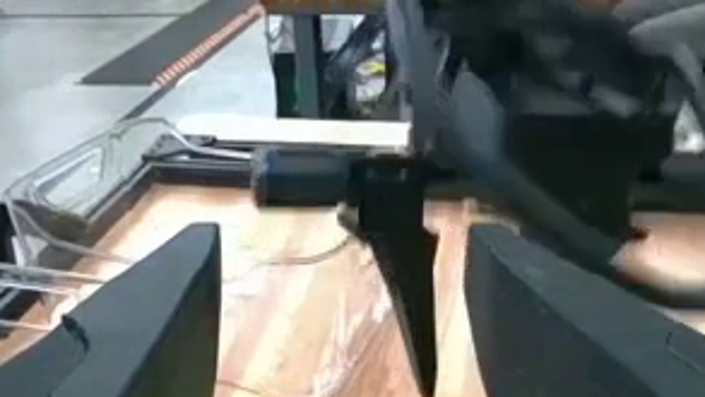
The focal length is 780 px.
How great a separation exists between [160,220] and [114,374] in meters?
0.651

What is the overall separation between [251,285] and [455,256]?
162 mm

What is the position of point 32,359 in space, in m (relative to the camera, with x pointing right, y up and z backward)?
(-0.027, -0.014, -0.066)

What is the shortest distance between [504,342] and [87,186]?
648 mm

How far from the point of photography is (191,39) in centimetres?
407.2

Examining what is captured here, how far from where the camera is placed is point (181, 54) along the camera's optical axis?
3.869 m

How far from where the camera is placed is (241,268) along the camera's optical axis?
2.043ft

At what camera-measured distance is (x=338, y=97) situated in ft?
7.018

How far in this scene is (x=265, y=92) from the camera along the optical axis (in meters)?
3.302

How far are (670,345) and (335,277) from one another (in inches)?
20.96

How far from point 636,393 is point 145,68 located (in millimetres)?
3838

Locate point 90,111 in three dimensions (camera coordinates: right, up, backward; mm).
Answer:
(-1134, 373, -3258)

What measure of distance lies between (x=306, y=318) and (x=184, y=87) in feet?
9.868

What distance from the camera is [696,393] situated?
0.217 feet

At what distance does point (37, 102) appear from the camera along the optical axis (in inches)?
133.45

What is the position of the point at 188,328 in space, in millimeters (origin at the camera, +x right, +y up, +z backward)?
(-17, -13, -79)

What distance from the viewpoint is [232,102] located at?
127.50 inches

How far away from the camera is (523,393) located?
91 mm
